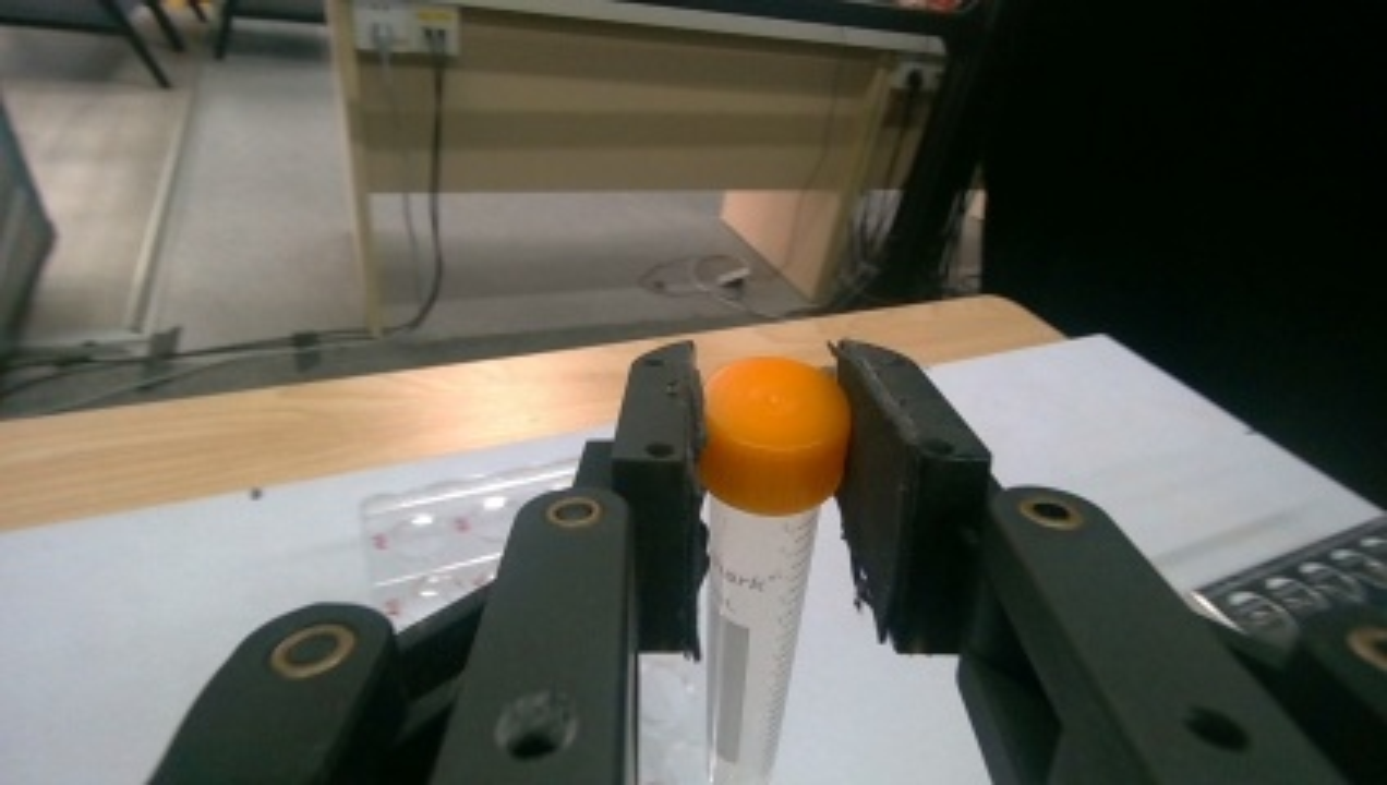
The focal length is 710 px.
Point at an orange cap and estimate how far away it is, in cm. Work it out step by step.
Position in the image: (776, 417)
Edge pixels: (709, 432), (846, 441)
Size in pixels = sqrt((846 - 709)**2 + (441 - 432)**2) = 137 px
True size ~ 1.8 cm
Depth = focal length * true size / size in pixels = 710 * 1.8 / 137 = 9.3 cm
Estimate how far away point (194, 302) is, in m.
1.548
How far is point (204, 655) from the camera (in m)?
0.245
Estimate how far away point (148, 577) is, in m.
0.266
